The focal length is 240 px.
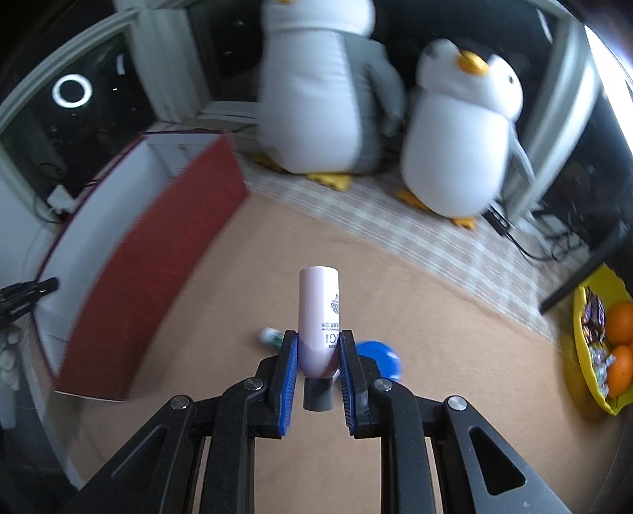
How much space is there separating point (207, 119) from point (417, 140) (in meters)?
0.49

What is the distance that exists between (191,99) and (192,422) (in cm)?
65.1

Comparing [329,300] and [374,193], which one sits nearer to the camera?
[329,300]

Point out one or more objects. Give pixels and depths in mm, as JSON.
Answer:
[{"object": "pale tube", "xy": [318, 308], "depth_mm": 111}, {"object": "red box", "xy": [158, 253], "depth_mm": 197}, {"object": "brown table", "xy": [435, 356], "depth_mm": 201}]

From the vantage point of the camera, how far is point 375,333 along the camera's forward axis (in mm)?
216

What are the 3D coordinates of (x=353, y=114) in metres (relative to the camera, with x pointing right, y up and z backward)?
(0.039, 0.173, -0.222)

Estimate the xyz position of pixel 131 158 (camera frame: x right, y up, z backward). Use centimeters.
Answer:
(-27.8, 17.2, -25.5)

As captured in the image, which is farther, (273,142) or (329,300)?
(273,142)

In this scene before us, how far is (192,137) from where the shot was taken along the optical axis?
0.768ft

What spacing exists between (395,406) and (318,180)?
0.29 metres

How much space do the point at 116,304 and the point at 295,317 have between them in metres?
0.17

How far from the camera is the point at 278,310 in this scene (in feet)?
0.76

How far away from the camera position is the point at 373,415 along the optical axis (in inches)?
2.65

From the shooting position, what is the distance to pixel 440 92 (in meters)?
0.16

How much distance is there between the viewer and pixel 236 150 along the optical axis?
0.36 metres

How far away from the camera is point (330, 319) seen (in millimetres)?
111

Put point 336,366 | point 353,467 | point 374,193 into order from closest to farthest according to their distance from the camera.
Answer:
point 336,366, point 353,467, point 374,193

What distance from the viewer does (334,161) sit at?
273mm
